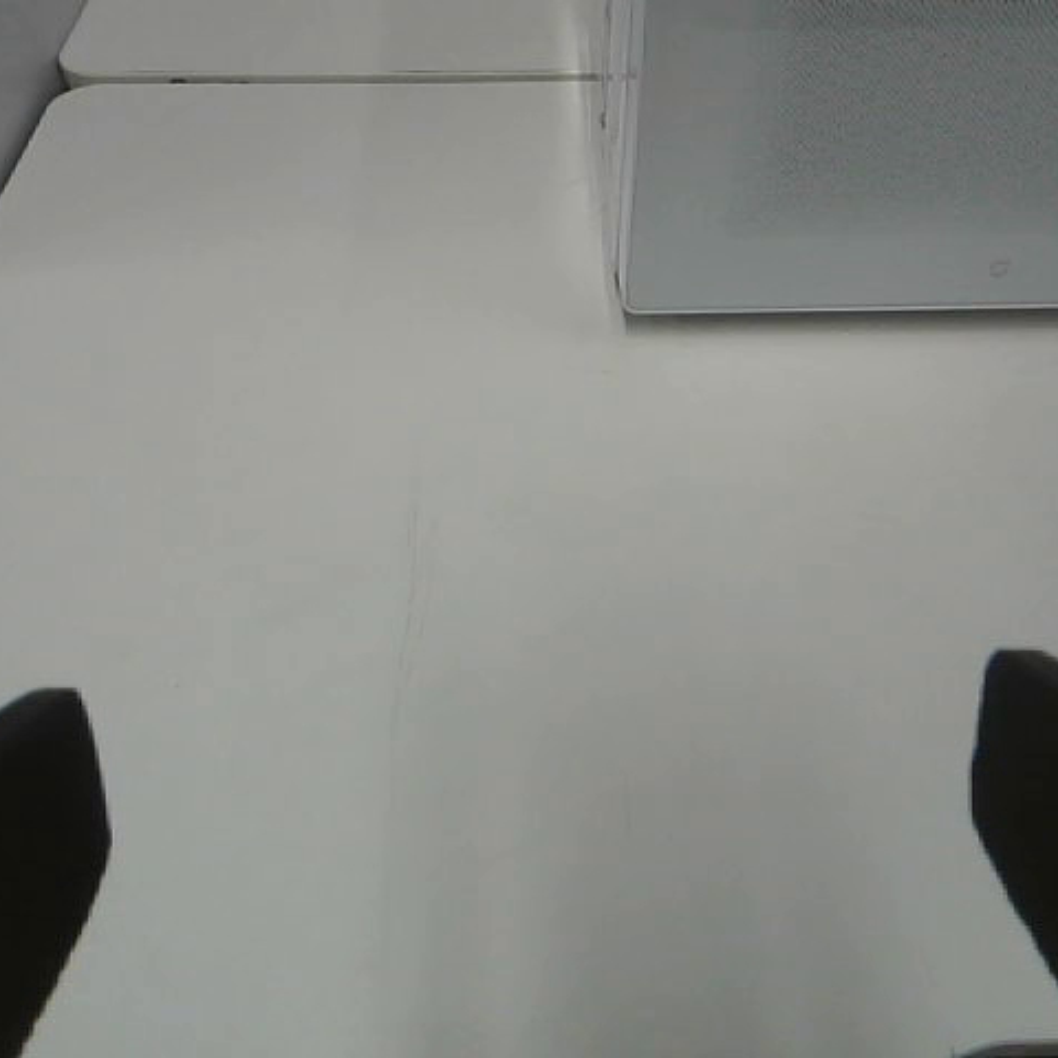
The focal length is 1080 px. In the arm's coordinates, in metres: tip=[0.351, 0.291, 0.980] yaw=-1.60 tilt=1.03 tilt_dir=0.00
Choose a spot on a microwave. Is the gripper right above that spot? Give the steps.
Microwave: pixel (816, 155)
Going straight down, the gripper lands: below the picture
Error right in the picture ≈ 0.115 m
Error up in the picture ≈ 0.353 m
Picture right, in the arm's axes = (cos(yaw), sin(yaw)) = (cos(-1.60), sin(-1.60)) = (-0.029, -1.000)
Picture up, in the arm's axes = (-sin(yaw), cos(yaw)) = (1.000, -0.029)
Move = error right × picture right + error up × picture up = 0.115 × (-0.029, -1.000) + 0.353 × (1.000, -0.029) = (0.350, -0.125) m
Goal = tip + move = (0.351, 0.291) + (0.350, -0.125) = (0.701, 0.166) m
Distance to move = √(0.350² + (-0.125)²) = 0.372 m
Lined up (within 0.02 m)? 0.372 ≥ 0.02, so no
